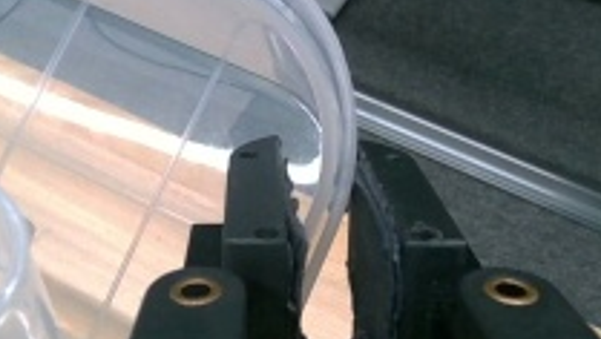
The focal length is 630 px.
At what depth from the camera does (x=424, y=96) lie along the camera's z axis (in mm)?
1260

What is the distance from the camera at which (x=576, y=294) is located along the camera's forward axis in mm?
1066

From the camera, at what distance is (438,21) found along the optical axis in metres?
1.382

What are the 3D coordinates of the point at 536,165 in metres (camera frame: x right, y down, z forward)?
(0.440, -0.009, 1.198)

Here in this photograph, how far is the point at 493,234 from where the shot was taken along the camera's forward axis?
1110 mm

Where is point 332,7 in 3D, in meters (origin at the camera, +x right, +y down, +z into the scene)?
(0.065, -0.343, 1.315)

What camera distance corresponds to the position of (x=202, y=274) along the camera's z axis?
7.2cm

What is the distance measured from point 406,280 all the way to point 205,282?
0.080 feet

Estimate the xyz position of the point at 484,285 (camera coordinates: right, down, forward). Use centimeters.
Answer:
(2.0, 1.3, 7.2)

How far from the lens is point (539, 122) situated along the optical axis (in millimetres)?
1258

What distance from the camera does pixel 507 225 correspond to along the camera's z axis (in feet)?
3.676

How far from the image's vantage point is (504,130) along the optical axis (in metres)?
1.236

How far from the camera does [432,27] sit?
53.89 inches

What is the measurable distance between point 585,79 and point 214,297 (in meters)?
1.423
